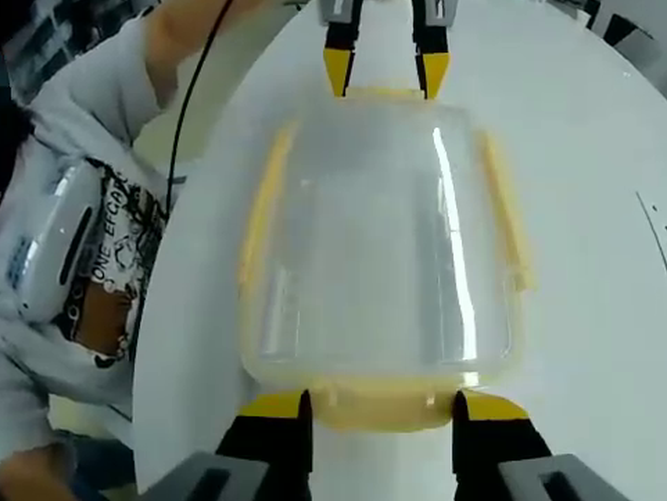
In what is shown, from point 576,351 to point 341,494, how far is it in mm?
203

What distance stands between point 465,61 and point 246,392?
0.52 m

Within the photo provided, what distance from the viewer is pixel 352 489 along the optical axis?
0.468 ft

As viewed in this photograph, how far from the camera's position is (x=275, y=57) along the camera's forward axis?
16.69 inches

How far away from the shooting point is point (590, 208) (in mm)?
214

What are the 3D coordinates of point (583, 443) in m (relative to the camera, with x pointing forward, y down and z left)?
(0.121, 0.146, -0.180)

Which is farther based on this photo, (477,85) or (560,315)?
(477,85)

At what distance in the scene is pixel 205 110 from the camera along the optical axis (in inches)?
58.50

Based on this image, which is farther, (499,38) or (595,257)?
(499,38)

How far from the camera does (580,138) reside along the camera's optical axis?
0.27 m

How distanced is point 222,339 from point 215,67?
7.724ft

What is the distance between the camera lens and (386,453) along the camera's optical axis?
15.2 centimetres

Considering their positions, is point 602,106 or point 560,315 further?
point 602,106

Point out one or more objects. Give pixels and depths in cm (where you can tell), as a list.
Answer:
- clear plastic storage box (382,247)
- white table (617,344): 14.9 cm
- white printed shirt (63,261)
- black cable (210,42)

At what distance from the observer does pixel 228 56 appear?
74.51 inches

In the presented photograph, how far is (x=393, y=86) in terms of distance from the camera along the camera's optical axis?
0.33 meters

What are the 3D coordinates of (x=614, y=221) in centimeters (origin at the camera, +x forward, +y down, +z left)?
(20.3, -3.8, -29.6)

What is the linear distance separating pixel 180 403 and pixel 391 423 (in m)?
0.17
